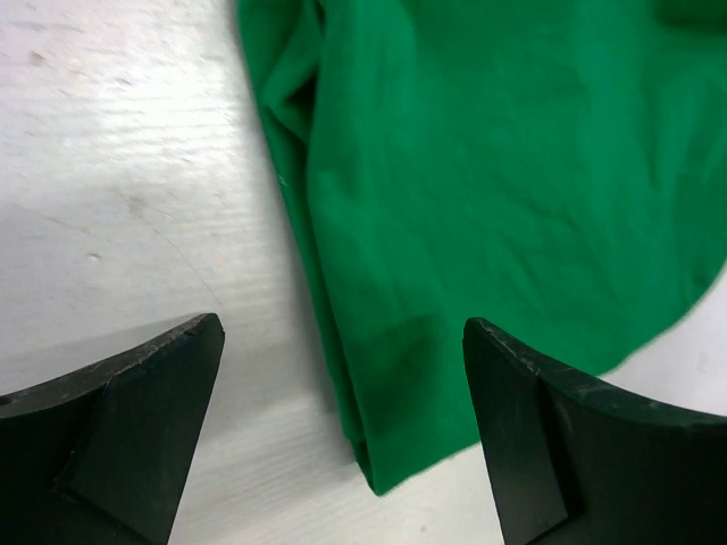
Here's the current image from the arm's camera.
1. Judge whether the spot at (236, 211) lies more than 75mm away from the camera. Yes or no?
yes
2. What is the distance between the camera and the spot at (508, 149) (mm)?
167mm from the camera.
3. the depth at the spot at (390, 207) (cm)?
15.0cm, roughly.
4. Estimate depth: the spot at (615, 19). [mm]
182mm from the camera.
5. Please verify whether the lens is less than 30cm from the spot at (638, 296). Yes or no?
yes
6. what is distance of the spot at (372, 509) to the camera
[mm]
I'd estimate 198mm.
